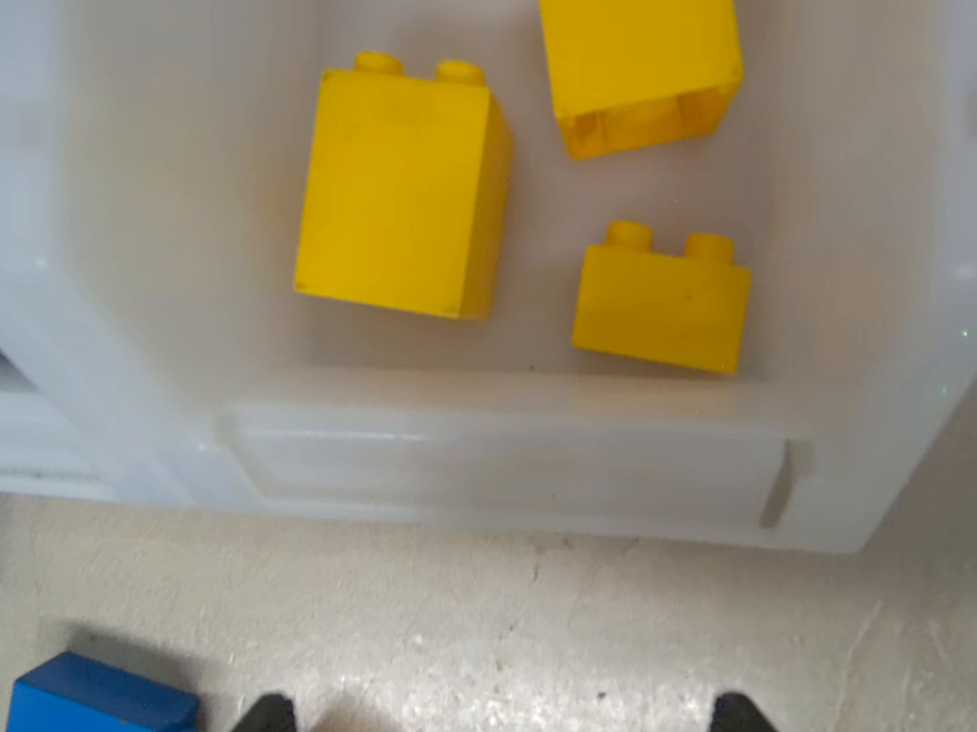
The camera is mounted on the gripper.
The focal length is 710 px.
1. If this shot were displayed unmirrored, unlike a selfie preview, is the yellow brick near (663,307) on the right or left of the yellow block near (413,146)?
right
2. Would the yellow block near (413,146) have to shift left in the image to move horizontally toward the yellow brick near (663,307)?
no
